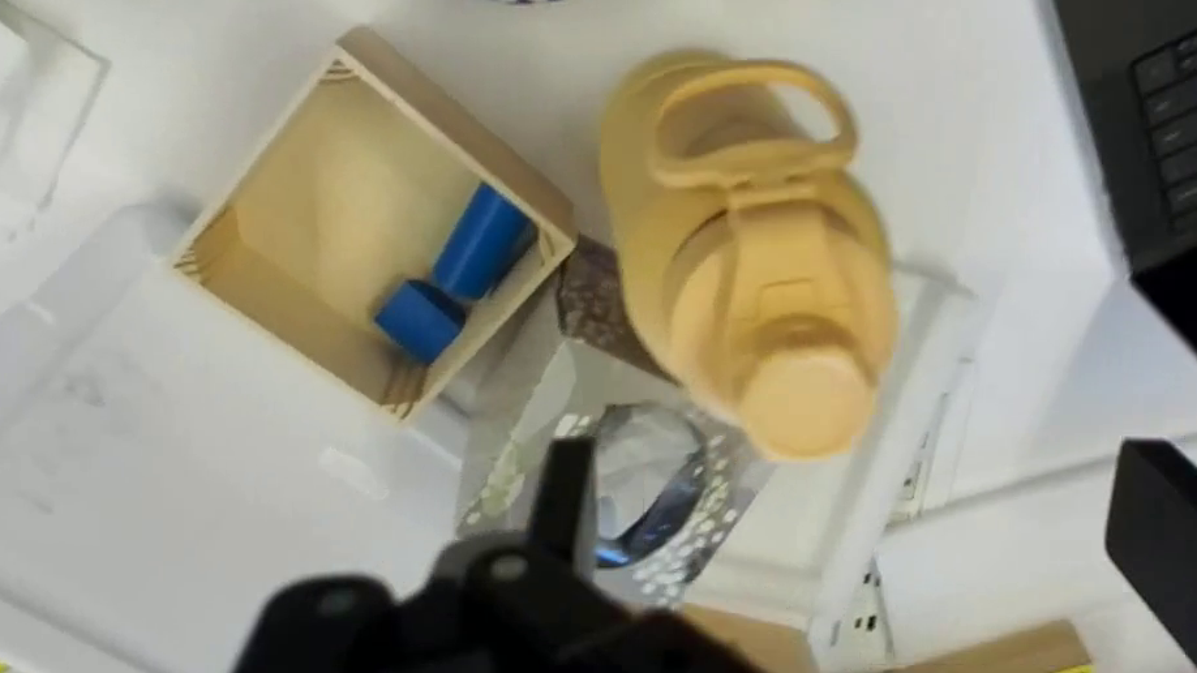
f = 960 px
Estimate depth: the tall yellow bottle. [centimeters] Tell me briefly.
Measured from the camera, the tall yellow bottle is 28.5 cm away.
I'm curious how wide the small dark-blue block is. [centimeters] Tell me briefly.
The real width of the small dark-blue block is roughly 3.9 cm.
How far does the camera sit from the large plastic lid, in centimeters? Tell me briefly.
In this image, the depth of the large plastic lid is roughly 53.8 cm.
Estimate depth: the small dark-blue block. [centimeters] Tell me briefly.
The camera sees the small dark-blue block at a depth of 49.7 cm.
what depth is the longer blue cylinder at
[centimeters] Tell me briefly.
The longer blue cylinder lies at roughly 47.6 cm from the camera.
